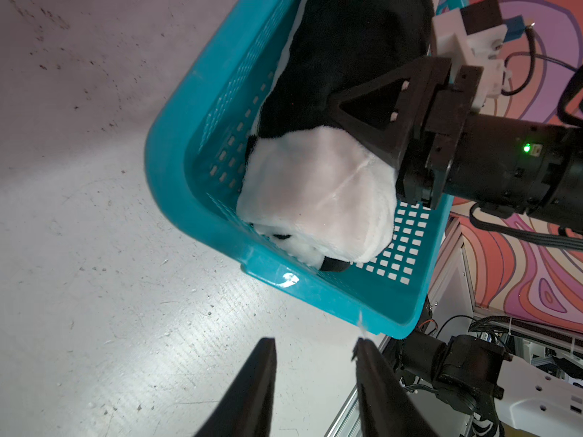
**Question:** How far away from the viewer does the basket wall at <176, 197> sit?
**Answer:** I'd say 4.2 inches.

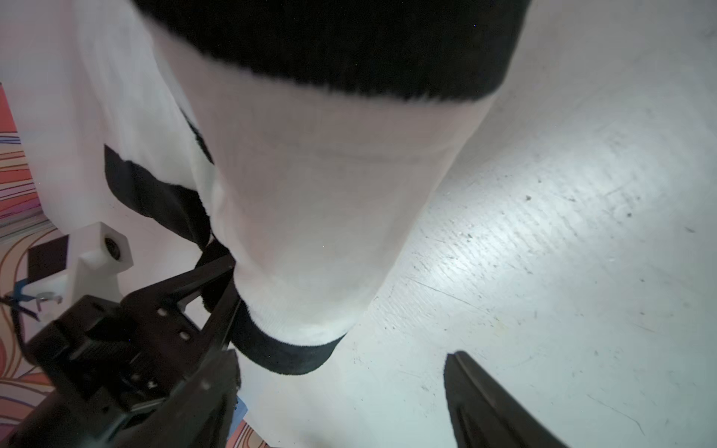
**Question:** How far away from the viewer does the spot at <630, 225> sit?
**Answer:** I'd say 4.5 inches.

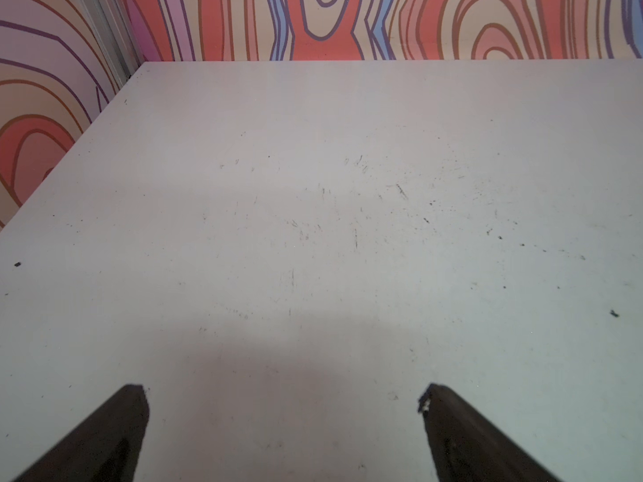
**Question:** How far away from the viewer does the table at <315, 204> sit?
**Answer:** I'd say 8.9 inches.

